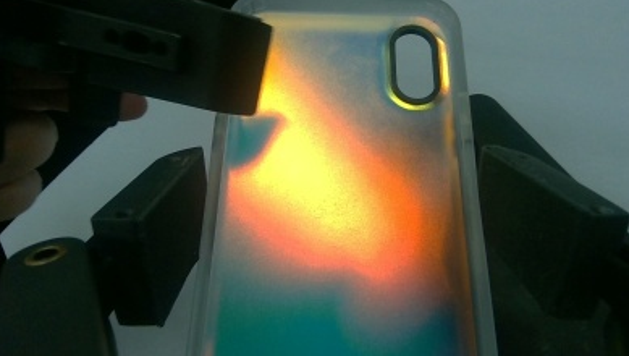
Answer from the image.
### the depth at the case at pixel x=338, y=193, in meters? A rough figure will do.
Roughly 0.08 meters.

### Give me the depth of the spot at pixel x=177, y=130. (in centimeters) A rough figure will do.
33 centimeters or so.

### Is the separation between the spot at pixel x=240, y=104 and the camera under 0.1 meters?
yes

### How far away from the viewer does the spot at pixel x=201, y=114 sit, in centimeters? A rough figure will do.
Looks like 32 centimeters.

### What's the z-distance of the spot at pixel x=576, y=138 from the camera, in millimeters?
Somewhere near 164 millimeters.

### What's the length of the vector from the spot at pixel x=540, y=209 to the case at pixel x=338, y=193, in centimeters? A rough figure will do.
I'd say 4 centimeters.

